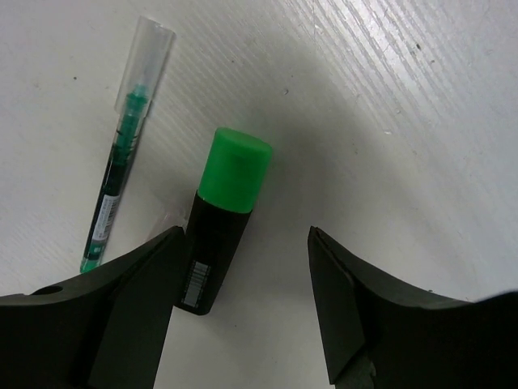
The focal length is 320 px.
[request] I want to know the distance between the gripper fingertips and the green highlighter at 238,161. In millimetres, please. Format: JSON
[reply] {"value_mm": 36}
